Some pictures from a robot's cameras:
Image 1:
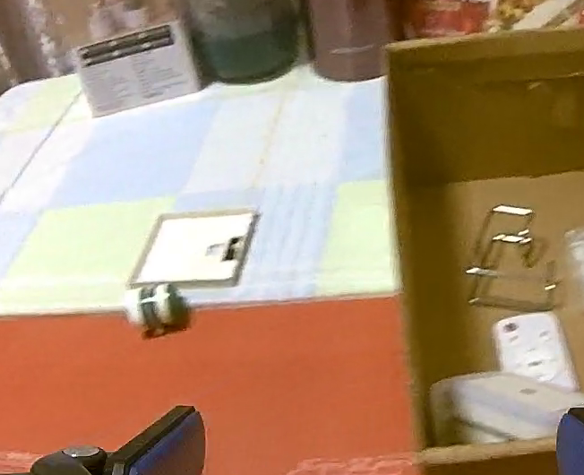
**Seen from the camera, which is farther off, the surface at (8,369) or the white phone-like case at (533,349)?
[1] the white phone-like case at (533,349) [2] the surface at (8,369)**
[2] the surface at (8,369)

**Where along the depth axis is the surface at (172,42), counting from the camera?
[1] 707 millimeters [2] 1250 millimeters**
[1] 707 millimeters

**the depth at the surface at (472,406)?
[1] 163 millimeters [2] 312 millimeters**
[2] 312 millimeters

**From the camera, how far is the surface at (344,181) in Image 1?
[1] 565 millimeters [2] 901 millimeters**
[1] 565 millimeters

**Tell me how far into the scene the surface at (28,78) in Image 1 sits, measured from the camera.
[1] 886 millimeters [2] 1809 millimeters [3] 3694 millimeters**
[2] 1809 millimeters

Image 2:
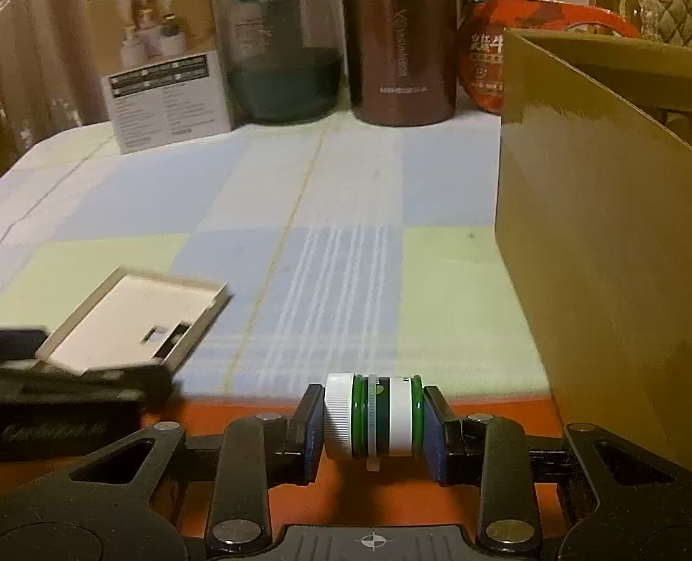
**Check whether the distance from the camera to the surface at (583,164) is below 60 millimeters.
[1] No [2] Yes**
[1] No

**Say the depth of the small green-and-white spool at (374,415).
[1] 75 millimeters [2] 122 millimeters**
[2] 122 millimeters

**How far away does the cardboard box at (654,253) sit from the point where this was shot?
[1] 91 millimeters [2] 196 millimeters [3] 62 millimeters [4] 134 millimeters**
[1] 91 millimeters

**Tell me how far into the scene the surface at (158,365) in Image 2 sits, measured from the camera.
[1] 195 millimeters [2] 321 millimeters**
[1] 195 millimeters

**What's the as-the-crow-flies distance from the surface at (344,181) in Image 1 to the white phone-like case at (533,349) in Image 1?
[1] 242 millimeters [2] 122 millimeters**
[1] 242 millimeters

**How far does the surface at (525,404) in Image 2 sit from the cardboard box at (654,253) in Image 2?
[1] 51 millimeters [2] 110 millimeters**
[2] 110 millimeters

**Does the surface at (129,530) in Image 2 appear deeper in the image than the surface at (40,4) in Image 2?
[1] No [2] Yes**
[1] No

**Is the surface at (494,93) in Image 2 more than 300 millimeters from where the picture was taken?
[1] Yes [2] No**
[1] Yes

